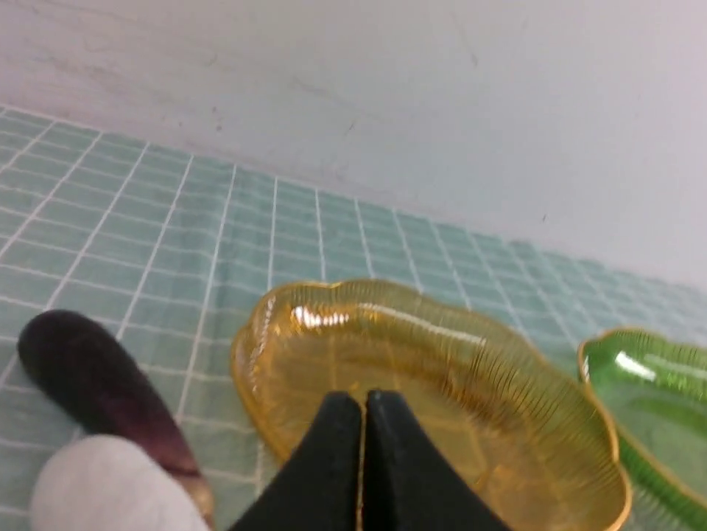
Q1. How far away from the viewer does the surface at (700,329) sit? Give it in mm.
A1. 765

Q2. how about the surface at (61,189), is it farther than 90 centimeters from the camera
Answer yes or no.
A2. No.

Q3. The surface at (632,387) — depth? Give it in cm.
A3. 55.5

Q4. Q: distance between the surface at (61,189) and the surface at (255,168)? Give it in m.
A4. 0.245

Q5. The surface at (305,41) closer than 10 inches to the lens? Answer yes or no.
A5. No.

